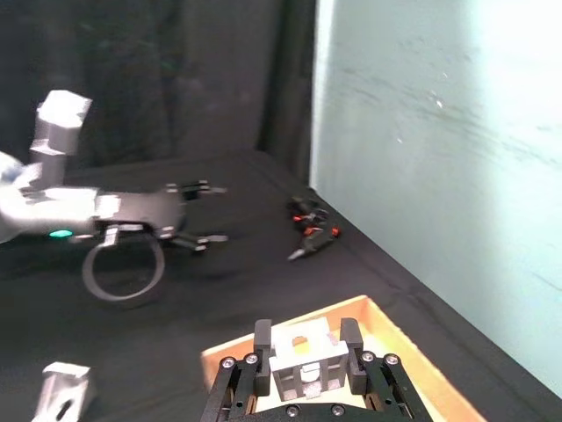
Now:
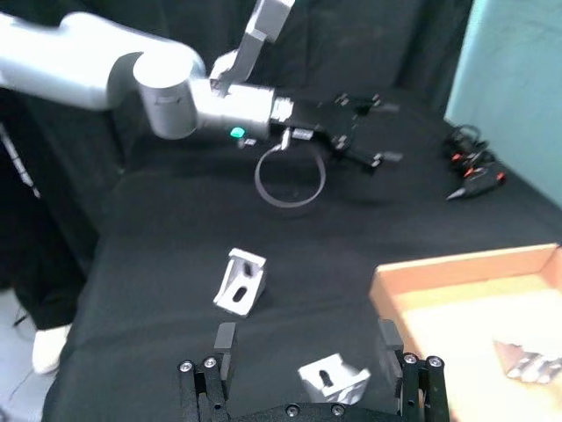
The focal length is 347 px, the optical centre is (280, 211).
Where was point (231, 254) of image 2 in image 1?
[46, 370]
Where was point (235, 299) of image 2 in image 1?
[59, 417]
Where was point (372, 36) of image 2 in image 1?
[230, 105]
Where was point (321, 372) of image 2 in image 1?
out of view
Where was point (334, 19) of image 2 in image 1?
[191, 93]
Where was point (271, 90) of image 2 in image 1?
[95, 190]
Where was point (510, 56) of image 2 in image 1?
[349, 116]
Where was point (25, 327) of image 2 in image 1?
out of view
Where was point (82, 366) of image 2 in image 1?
out of view
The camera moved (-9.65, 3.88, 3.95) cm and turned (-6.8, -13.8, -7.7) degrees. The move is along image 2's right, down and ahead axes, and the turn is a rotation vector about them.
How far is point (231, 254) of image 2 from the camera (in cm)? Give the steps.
Match in image 1: (46, 370)
Lens distortion: small
With the camera's turn undone = (46, 370) rotated by (6.8, 13.8, 7.7) degrees = (145, 285)
Parallax in x = 145 - 231 = -86 px
Pixels from centre = 145 - 280 = -135 px
Depth = (focal length · move right - pixels from centre · move ahead) / parallax = (347 · (-9.65) - (-135) · 3.95) / (-86) = (-3348.55 - (-533.25)) / (-86) = -2815.3 / (-86) = 32.7 cm
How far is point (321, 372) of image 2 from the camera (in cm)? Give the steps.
Match in image 1: out of view, so can't triangulate
Depth ≈ 27.5 cm
